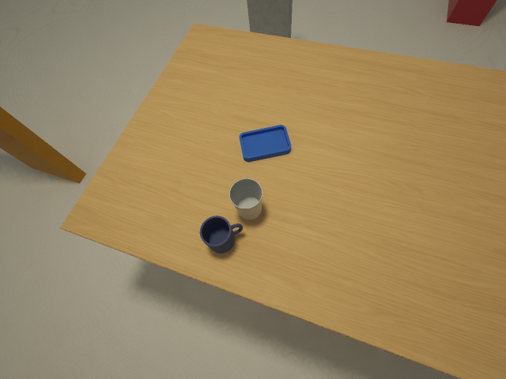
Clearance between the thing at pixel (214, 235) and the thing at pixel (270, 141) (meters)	0.226 m
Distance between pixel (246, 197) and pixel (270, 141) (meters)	0.214 m
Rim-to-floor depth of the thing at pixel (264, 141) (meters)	0.016 m
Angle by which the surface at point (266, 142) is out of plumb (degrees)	90°
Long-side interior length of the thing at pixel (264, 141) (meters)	0.144 m
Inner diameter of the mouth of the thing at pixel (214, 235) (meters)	0.073 m
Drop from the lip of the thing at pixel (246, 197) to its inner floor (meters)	0.102 m
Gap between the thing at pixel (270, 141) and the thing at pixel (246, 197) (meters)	0.125 m
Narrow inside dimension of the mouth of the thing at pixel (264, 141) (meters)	0.089 m
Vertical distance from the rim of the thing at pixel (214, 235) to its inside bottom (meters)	0.079 m
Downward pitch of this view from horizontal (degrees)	64°
